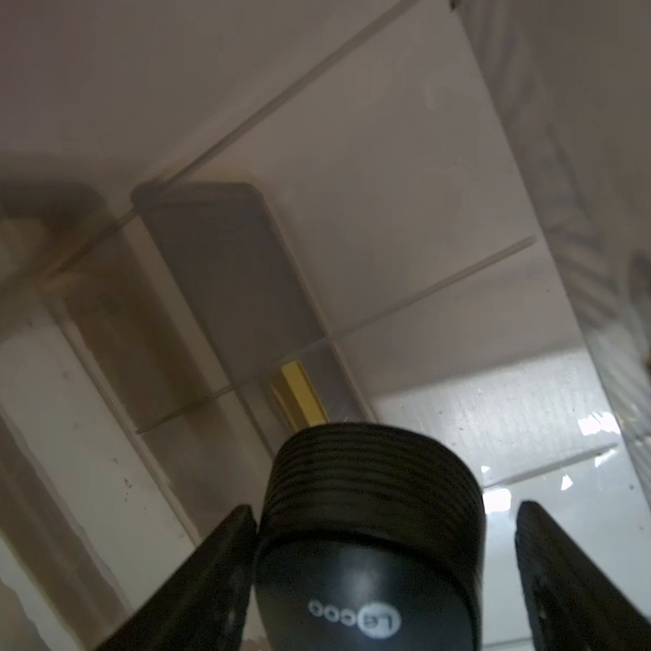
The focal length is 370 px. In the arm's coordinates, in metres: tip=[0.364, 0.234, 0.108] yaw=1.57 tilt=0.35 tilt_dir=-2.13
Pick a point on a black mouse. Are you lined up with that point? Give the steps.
Black mouse: pixel (372, 541)
Where the gripper would land: (381, 529)
Error right in the picture ≈ 0.004 m
Error up in the picture ≈ 0.015 m (measured in the arm's xy plane; from this camera angle, the point appears below the landing spot)
Picture right, in the arm's axes = (cos(yaw), sin(yaw)) = (cos(1.57), sin(1.57)) = (0.001, 1.000)
Picture up, in the arm's axes = (-sin(yaw), cos(yaw)) = (-1.000, 0.001)
Move = error right * picture right + error up * picture up = 0.004 * (0.001, 1.000) + 0.015 * (-1.000, 0.001) = (-0.015, 0.004) m
Target = tip + move = (0.364, 0.234) + (-0.015, 0.004) = (0.349, 0.238) m
Distance to move = sqrt((-0.015)^2 + 0.004^2) = 0.016 m
Lined up (within 0.02 m)? 0.016 < 0.02, so yes
